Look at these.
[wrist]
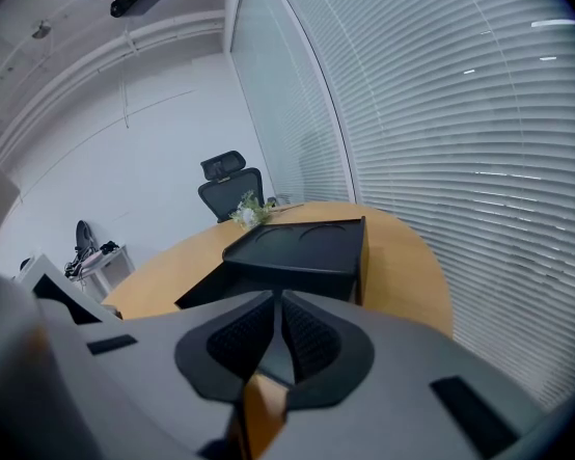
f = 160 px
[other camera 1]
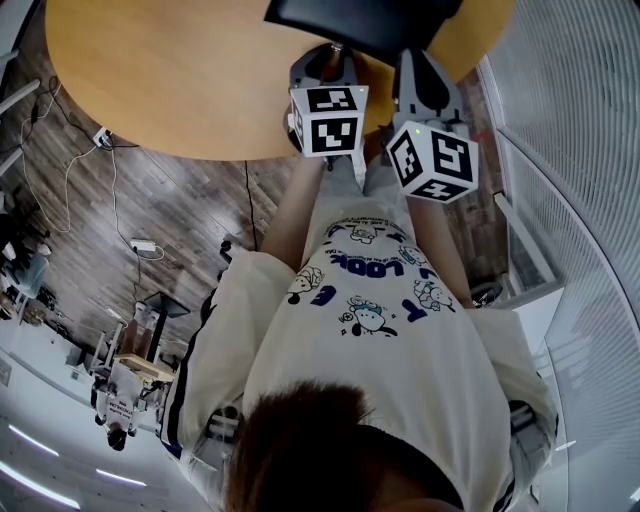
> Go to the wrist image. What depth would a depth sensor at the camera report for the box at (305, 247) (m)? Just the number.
0.24
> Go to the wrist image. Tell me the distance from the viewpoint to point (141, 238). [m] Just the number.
1.41
